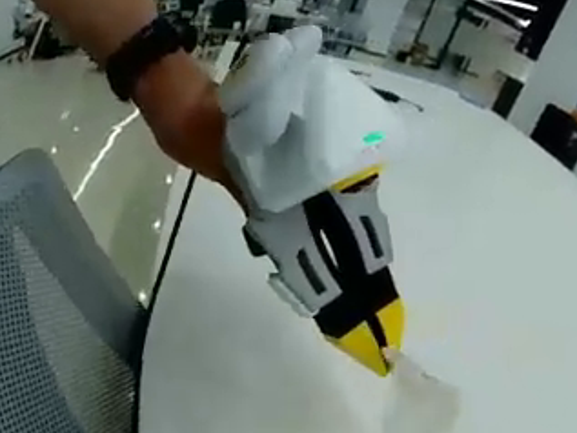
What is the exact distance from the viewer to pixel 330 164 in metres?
0.158

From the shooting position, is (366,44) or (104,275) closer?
(104,275)

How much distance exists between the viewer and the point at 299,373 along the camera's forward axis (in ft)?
0.897

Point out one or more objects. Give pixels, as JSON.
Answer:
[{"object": "bag", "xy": [414, 410]}]

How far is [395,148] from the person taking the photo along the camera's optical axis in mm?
168

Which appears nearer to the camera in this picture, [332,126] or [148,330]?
[332,126]

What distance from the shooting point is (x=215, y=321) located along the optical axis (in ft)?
0.999

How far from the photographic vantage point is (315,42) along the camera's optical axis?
159 mm

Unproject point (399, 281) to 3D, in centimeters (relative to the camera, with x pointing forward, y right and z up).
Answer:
(38.7, 11.6, -6.7)

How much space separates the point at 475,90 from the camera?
510.6 centimetres

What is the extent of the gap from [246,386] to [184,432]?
0.192ft

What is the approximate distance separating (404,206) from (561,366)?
0.303m

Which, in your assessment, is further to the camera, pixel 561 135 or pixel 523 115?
pixel 523 115

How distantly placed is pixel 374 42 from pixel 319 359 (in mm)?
6151

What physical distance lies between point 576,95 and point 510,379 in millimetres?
2478

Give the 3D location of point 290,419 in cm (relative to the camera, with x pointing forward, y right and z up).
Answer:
(24.0, -0.4, -13.8)

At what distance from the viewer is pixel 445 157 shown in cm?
76.2

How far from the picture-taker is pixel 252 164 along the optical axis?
174 millimetres
